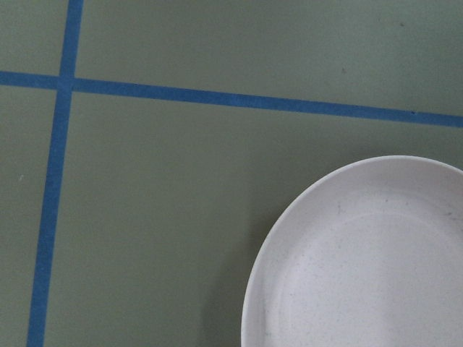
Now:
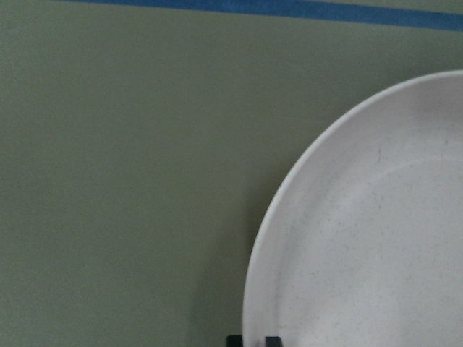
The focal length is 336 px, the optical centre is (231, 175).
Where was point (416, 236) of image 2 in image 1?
[366, 269]
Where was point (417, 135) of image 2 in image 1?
[365, 196]
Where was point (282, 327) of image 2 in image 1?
[269, 335]
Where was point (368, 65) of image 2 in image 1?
[332, 144]
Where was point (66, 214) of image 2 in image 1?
[114, 248]
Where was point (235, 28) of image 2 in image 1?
[239, 117]
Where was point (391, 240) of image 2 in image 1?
[348, 271]
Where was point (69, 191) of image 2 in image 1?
[116, 232]
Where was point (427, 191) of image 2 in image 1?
[373, 236]
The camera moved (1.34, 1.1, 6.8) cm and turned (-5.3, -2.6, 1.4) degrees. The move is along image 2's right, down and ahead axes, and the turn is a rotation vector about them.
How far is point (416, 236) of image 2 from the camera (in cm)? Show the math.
Match in image 1: (366, 269)
Lens distortion: small
Without the rotation = (366, 269) rotated by (5.3, 2.6, -1.4) degrees = (383, 234)
Disparity in x = 383 − 416 = -33 px
Pixels from centre = 383 − 231 = 152 px
Depth = (focal length × move right − pixels from centre × move ahead) ÷ disparity = (336 × 1.34 − 152 × 6.8) ÷ (-33) = (450.24 − 1033.6) ÷ (-33) = -583.36 ÷ (-33) = 17.7 cm
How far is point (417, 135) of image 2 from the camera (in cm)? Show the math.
Match in image 1: (365, 196)
Lens distortion: small
Without the rotation = (365, 196) rotated by (5.3, 2.6, -1.4) degrees = (383, 161)
Disparity in x = 383 − 417 = -34 px
Pixels from centre = 383 − 231 = 152 px
Depth = (focal length × move right − pixels from centre × move ahead) ÷ disparity = (336 × 1.34 − 152 × 6.8) ÷ (-34) = (450.24 − 1033.6) ÷ (-34) = -583.36 ÷ (-34) = 17.2 cm
